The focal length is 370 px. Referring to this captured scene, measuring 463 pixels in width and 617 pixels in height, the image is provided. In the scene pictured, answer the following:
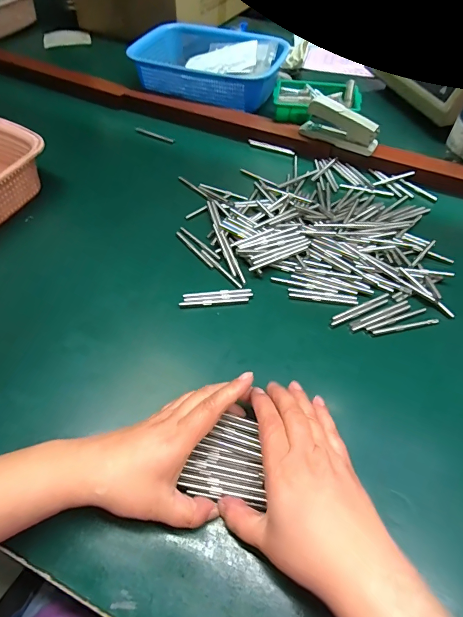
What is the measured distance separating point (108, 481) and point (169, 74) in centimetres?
72.8

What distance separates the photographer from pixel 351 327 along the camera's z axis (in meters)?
0.41

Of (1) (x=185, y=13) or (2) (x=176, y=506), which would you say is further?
(1) (x=185, y=13)

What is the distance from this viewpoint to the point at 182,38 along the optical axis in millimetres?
811

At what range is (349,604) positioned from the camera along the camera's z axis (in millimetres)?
207

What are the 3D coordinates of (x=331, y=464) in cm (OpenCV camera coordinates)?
(7.2, 11.2, 26.7)

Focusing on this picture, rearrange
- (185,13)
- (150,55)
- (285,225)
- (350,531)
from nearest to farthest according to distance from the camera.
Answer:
1. (350,531)
2. (285,225)
3. (150,55)
4. (185,13)

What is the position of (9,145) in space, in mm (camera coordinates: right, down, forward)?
(-309, -227, 517)

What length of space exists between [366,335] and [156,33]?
0.76 m

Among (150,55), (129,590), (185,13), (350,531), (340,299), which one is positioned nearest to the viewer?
(350,531)

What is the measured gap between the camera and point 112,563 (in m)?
0.27

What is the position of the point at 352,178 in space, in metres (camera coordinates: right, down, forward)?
(0.190, -0.204, 0.584)

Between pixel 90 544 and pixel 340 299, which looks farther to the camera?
pixel 340 299

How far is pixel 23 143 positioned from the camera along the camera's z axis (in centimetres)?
50.0

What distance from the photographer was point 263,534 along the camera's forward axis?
256 mm

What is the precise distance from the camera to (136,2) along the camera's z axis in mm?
903

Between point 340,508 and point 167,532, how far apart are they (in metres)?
0.14

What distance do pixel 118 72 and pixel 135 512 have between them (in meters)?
1.04

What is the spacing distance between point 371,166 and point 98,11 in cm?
82.0

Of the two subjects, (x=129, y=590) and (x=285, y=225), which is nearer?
(x=129, y=590)

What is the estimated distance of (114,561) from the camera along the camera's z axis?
0.27 m

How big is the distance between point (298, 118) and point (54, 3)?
2.616 feet

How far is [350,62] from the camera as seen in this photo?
0.88 m
